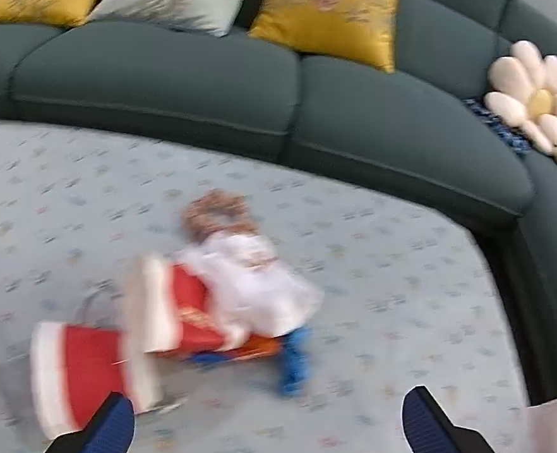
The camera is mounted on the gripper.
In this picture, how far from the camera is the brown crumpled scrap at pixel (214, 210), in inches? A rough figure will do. 16 in
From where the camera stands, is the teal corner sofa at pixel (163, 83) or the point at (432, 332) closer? The point at (432, 332)
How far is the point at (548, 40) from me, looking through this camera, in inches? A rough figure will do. 47 in
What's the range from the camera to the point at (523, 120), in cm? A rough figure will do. 120 cm
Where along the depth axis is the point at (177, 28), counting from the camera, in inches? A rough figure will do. 37 in
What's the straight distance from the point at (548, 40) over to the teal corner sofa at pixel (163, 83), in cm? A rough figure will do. 151 cm
